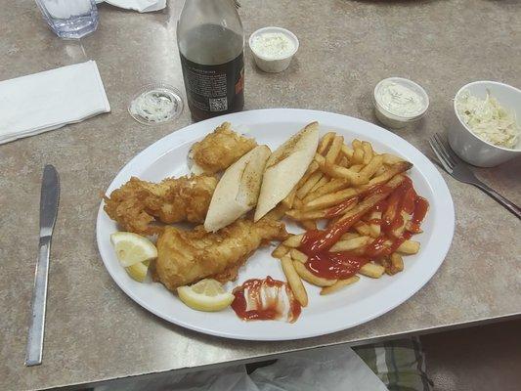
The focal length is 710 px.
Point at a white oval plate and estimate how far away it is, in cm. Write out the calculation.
Position in the image: (261, 261)
Opposite edges: (97, 232), (452, 235)
Size in the image = sqrt((452 - 97)^2 + (235 - 232)^2) = 355 px
Actual size: about 32.6 cm
Depth = focal length * actual size / size in the image = 710 * 32.6 / 355 = 65.2 cm
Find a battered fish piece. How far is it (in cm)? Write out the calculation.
Position in the image: (210, 251)
Opposite edges: (153, 268), (284, 229)
Size in the image = sqrt((284 - 153)^2 + (268 - 229)^2) = 137 px
Actual size: about 12.2 cm
Depth = focal length * actual size / size in the image = 710 * 12.2 / 137 = 63.2 cm
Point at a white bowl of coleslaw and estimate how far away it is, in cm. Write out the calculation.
Position in the image: (487, 123)
Opposite edges: (483, 166), (490, 81)
Size in the image = sqrt((490 - 483)^2 + (166 - 81)^2) = 85 px
Actual size: about 8.7 cm
Depth = focal length * actual size / size in the image = 710 * 8.7 / 85 = 72.7 cm
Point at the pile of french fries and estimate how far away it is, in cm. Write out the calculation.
Position in the image: (334, 191)
Opposite edges: (305, 304), (366, 142)
Size in the image = sqrt((366 - 305)^2 + (304 - 142)^2) = 173 px
Actual size: about 16.6 cm
Depth = focal length * actual size / size in the image = 710 * 16.6 / 173 = 68.1 cm
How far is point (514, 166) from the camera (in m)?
0.749
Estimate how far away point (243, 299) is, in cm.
63.4
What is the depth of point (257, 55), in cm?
79.8
